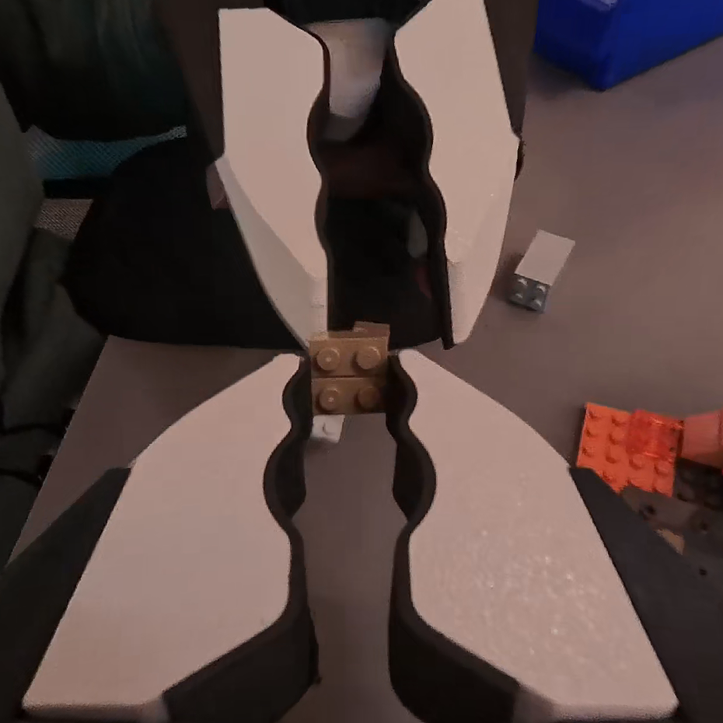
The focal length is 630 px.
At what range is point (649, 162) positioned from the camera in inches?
12.84

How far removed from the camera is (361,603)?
19.3 cm

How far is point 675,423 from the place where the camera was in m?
0.22

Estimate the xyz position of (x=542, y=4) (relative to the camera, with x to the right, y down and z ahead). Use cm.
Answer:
(9.8, -19.2, 35.6)

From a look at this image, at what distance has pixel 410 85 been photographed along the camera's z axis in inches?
6.47

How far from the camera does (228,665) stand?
6.4 centimetres

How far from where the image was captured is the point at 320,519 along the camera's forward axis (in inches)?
8.32

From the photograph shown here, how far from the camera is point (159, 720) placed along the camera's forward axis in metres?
0.06

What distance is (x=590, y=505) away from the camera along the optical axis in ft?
0.29

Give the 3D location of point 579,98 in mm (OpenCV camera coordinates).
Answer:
(122, -146, 365)

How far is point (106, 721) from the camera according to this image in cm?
5.9
